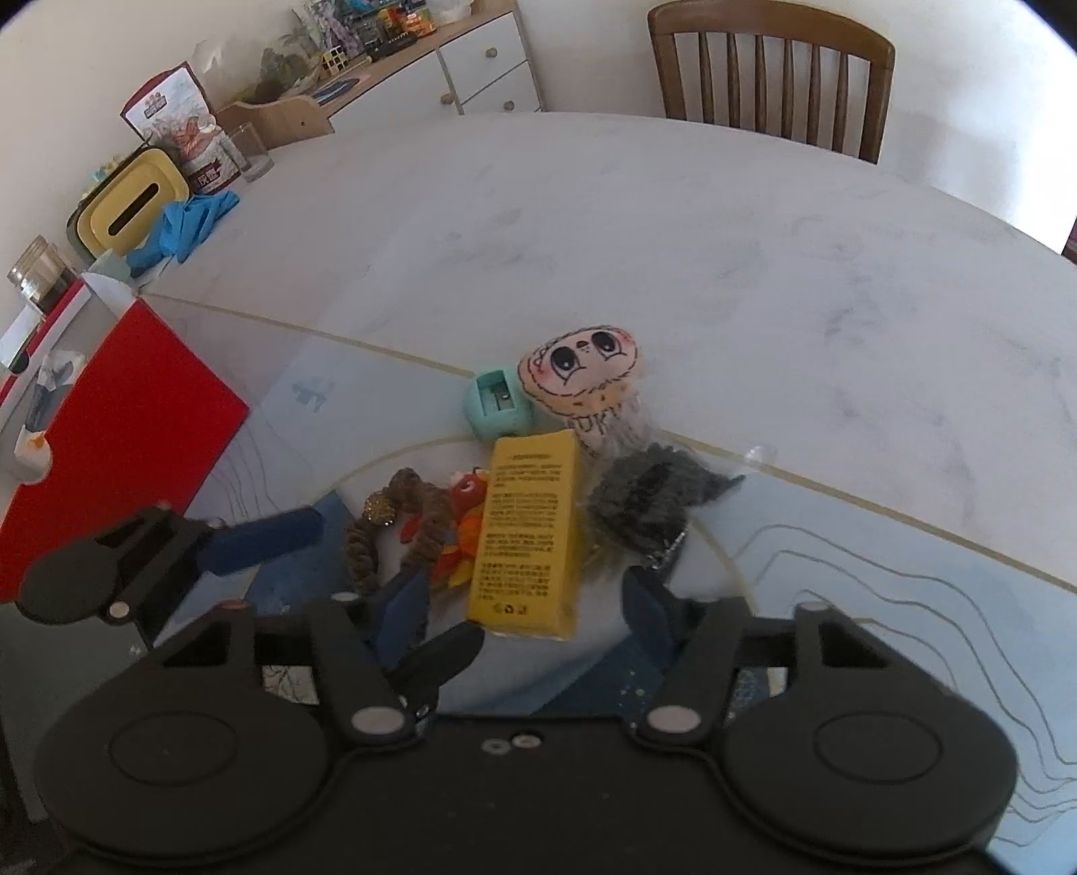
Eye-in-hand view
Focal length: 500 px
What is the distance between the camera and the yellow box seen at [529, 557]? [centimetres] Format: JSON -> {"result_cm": 16.3}
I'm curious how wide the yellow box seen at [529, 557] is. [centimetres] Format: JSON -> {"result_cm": 3.4}
